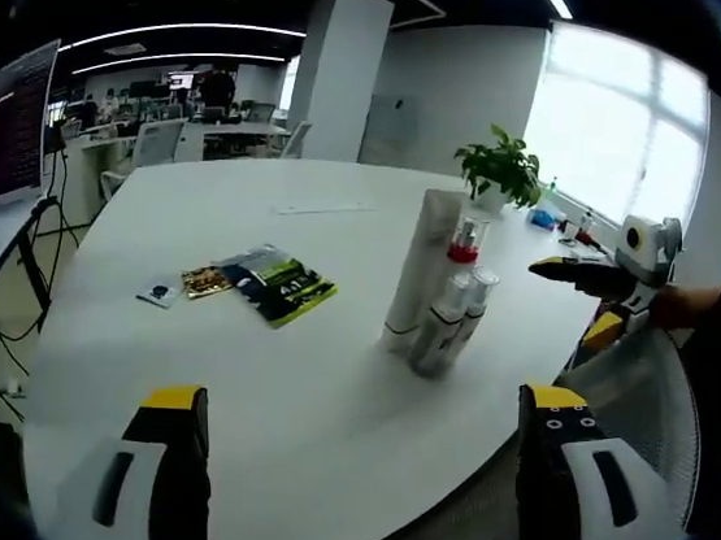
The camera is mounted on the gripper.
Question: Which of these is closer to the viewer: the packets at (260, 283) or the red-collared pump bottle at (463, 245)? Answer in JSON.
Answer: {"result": "red-collared pump bottle"}

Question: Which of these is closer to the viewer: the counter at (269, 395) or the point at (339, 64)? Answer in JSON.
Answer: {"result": "counter at (269, 395)"}

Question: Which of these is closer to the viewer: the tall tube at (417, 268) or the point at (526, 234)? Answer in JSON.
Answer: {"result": "tall tube at (417, 268)"}

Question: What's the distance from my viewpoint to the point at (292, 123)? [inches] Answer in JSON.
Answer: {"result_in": 111.4}

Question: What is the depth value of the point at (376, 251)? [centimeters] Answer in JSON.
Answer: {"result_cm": 51.7}

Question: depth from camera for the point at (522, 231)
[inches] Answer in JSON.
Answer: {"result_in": 36.1}

